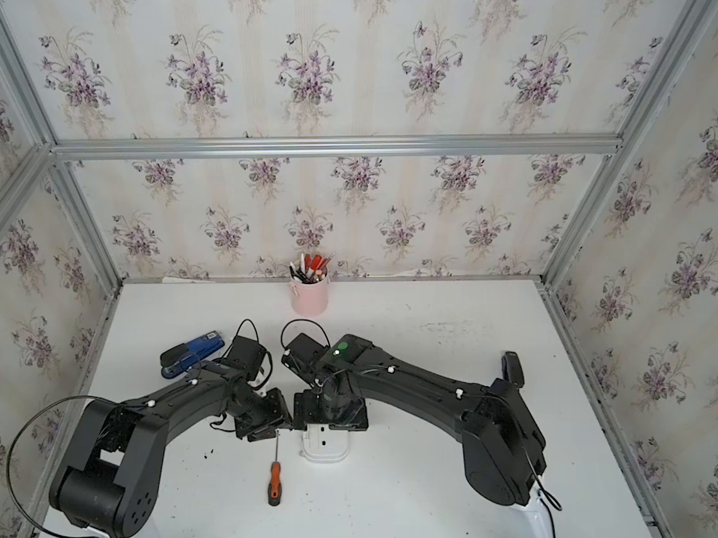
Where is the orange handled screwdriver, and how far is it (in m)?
(275, 488), 0.853 m
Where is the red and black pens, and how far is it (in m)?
(311, 270), 1.111 m
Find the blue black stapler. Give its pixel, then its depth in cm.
(176, 356), 101.8 cm
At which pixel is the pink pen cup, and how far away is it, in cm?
(311, 300), 114.8 cm
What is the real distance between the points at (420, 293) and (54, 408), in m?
0.93
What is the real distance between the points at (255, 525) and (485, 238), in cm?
88.1
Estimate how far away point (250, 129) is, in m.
0.97
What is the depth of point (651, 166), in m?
0.93
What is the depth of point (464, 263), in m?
1.25
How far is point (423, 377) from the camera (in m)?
0.59
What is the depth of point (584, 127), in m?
0.96
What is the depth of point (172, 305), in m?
1.24
